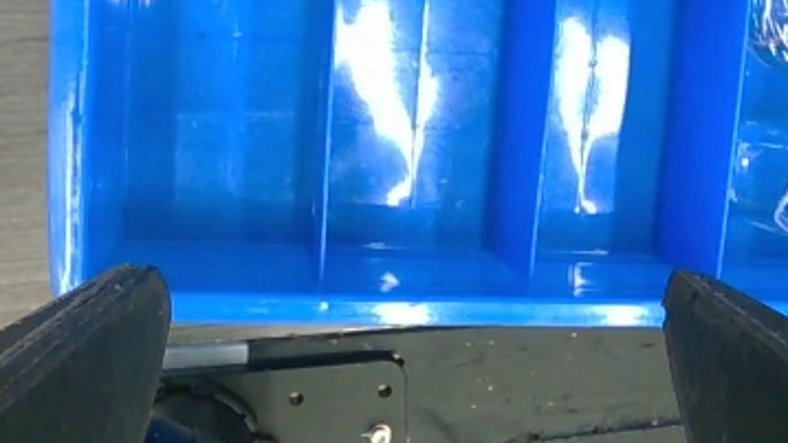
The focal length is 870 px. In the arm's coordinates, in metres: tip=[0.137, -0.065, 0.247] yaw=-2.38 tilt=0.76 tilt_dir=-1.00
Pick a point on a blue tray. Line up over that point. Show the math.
Blue tray: at (403, 58)
Going straight down, the gripper lands at: (328, 163)
Offset right in the picture ≈ 0.037 m
Offset up in the picture ≈ 0.040 m
Picture right, in the arm's axes = (cos(yaw), sin(yaw)) = (cos(-2.38), sin(-2.38)) = (-0.724, -0.690)
Picture up, in the arm's axes = (-sin(yaw), cos(yaw)) = (0.690, -0.724)
Move = offset right × picture right + offset up × picture up = 0.037 × (-0.724, -0.690) + 0.040 × (0.690, -0.724) = (0.001, -0.054) m
Target = tip + move = (0.137, -0.065) + (0.001, -0.054) = (0.138, -0.119) m
Length of the move = √(0.001² + (-0.054)²) = 0.054 m
Lined up already (within 0.02 m)? 0.054 ≥ 0.02, so no
